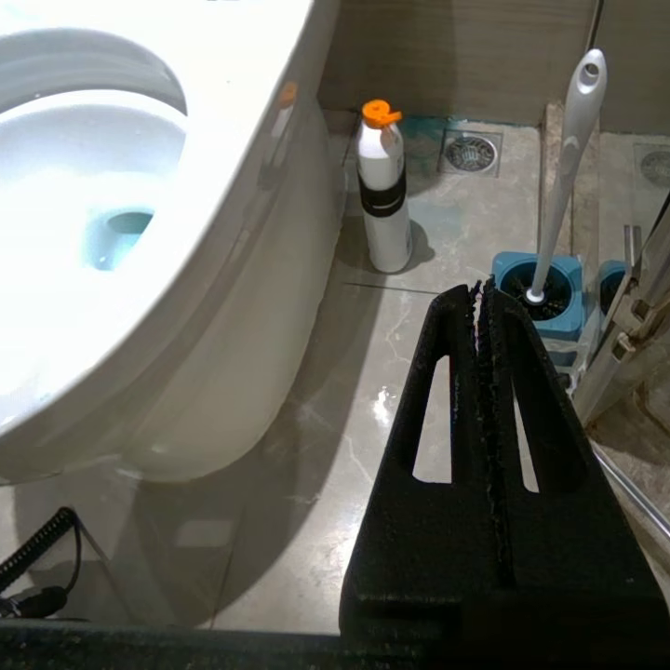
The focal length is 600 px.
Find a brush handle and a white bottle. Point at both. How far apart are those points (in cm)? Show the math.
Brush handle: pixel (587, 82), depth ≈ 43.1 cm
White bottle: pixel (381, 140), depth ≈ 68.1 cm
Offset in the image plane ≈ 16.8 cm
Depth offset = 68.1 - 43.1 = 25.0 cm
Distance = √(offset in the image plane² + depth offset²) = √(16.8² + 25.0²) = 30.1 cm
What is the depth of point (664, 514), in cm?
66.6
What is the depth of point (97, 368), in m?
0.368
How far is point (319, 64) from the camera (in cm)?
57.2
